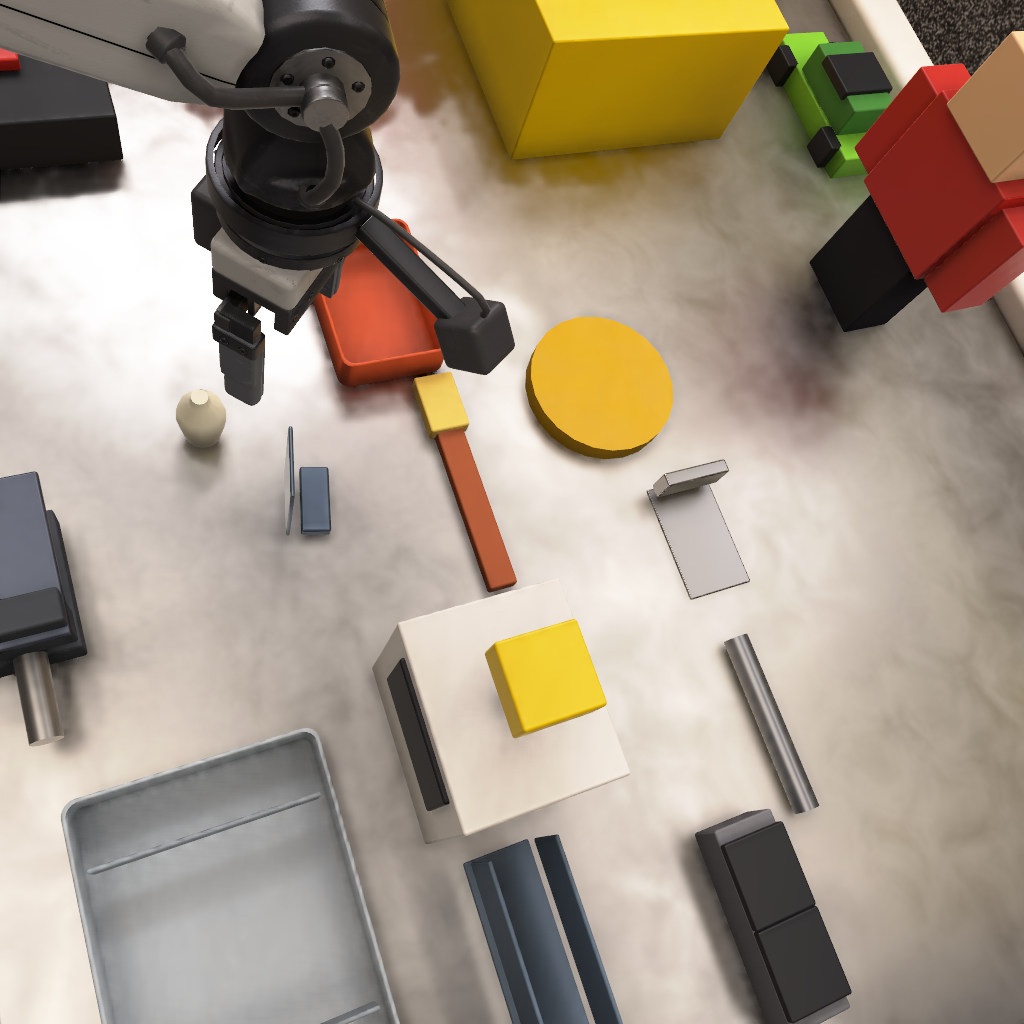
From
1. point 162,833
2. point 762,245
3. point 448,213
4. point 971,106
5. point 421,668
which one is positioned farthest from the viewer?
point 762,245

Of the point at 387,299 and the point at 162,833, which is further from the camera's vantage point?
the point at 387,299

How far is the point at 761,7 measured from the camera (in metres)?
0.84

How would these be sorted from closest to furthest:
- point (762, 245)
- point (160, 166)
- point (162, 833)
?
1. point (162, 833)
2. point (160, 166)
3. point (762, 245)

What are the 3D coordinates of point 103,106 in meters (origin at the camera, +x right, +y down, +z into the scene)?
(-0.321, -0.319, 0.734)

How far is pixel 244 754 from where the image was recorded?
2.042 ft

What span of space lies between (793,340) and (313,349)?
45.5cm

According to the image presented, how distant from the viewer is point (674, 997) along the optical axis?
0.65 metres

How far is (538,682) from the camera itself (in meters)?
0.49

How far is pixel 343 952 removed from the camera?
0.61 metres

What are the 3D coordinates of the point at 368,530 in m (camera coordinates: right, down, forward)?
(-0.110, 0.014, 0.717)

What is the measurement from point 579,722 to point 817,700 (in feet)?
0.94

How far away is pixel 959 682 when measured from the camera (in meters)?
0.81

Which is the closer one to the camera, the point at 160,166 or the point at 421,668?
the point at 421,668

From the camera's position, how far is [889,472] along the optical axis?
2.855 feet

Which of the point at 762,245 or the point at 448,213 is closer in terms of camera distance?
the point at 448,213

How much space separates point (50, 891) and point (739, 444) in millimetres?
629

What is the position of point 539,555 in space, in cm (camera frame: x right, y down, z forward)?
(2.2, 3.5, 74.7)

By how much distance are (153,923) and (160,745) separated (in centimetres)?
11.0

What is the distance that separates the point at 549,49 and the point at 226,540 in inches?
18.80

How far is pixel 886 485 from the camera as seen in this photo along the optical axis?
2.834 ft

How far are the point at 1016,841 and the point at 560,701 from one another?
50.4 cm

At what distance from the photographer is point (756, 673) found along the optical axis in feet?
2.42
